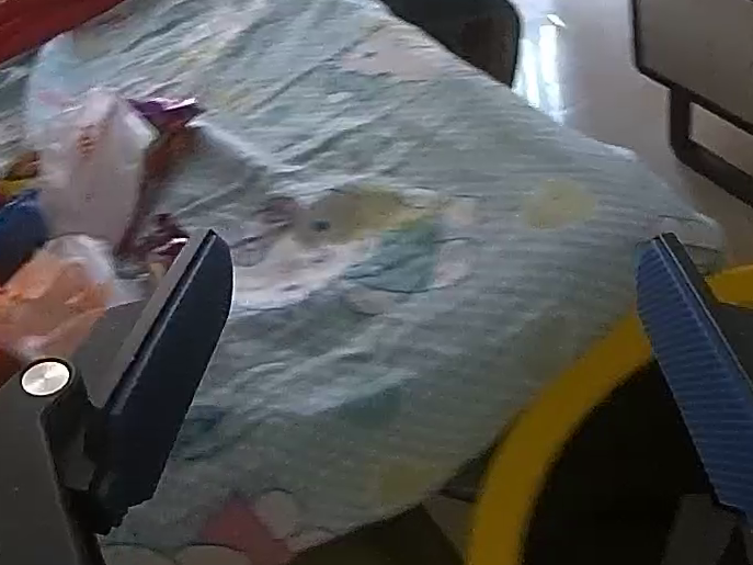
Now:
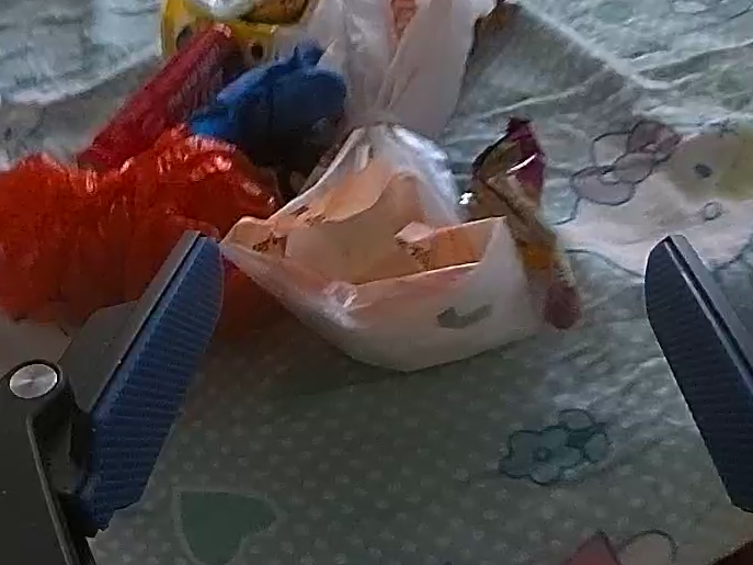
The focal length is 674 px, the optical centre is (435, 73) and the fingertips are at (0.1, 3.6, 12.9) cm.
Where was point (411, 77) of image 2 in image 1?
[88, 198]
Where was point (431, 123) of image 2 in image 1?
[109, 229]
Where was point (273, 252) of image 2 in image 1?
out of view
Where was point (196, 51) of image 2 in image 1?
out of view
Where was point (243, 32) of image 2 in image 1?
[7, 188]
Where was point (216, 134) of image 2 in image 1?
out of view
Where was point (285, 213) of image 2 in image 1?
out of view
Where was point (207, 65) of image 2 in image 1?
out of view
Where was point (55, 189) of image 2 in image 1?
out of view
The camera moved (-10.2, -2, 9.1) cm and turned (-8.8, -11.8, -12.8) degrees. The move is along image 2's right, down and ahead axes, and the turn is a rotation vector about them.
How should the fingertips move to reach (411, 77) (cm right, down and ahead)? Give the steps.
In image 1: (88, 198)
Lens distortion: too large to triangulate
Depth by eye ~ 23.4 cm
Right of the camera = (x - centre x) * depth / focal length = (411 - 435) * 23.4 / 674 = -0.8 cm
Down from the camera = (y - centre y) * depth / focal length = (77 - 73) * 23.4 / 674 = 0.1 cm
Offset = (right, down, depth) - fingertips = (-0.8, 0.1, 23.4) - (0.1, 3.6, 12.9) = (-0.9, -3.5, 10.5) cm
Between the fingers? no
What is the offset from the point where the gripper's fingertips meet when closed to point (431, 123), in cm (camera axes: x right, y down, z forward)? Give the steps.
In image 1: (109, 229)
Lens distortion: too large to triangulate
Depth by eye ~ 23.7 cm
Right of the camera = (x - centre x) * depth / focal length = (431 - 435) * 23.7 / 674 = -0.1 cm
Down from the camera = (y - centre y) * depth / focal length = (123 - 73) * 23.7 / 674 = 1.8 cm
Offset = (right, down, depth) - fingertips = (-0.1, 1.8, 23.7) - (0.1, 3.6, 12.9) = (-0.2, -1.8, 10.8) cm
Between the fingers? no
